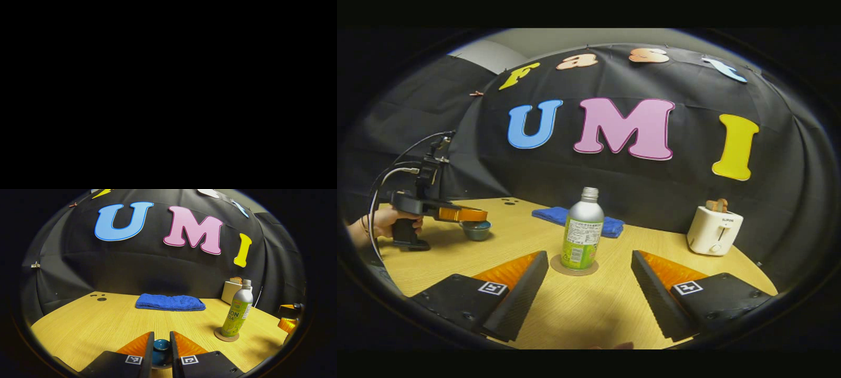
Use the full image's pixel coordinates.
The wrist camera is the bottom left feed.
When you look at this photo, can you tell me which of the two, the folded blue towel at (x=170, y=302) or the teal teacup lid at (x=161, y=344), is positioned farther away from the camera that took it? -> The folded blue towel
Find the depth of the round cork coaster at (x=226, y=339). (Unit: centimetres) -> 18.1 cm
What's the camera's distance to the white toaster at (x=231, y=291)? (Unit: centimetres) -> 56.1 cm
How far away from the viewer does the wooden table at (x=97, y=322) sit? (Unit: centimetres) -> 20.7 cm
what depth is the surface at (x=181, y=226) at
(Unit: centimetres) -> 45.5 cm
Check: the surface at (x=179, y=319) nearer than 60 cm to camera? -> Yes
